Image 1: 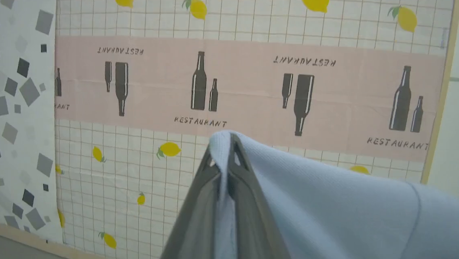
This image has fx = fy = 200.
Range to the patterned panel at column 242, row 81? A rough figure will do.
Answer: 62 centimeters
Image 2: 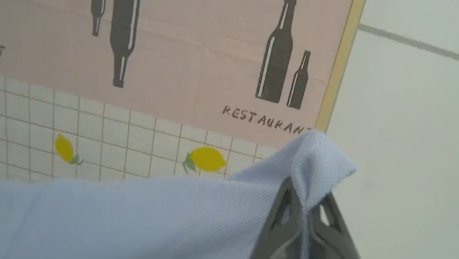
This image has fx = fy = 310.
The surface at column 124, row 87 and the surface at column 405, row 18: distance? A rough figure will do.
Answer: 61 centimeters
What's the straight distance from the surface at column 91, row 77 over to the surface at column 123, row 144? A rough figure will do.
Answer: 14 centimeters
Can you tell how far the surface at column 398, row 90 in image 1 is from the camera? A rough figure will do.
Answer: 59 centimeters
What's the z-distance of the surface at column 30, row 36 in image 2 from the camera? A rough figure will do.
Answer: 66 centimeters
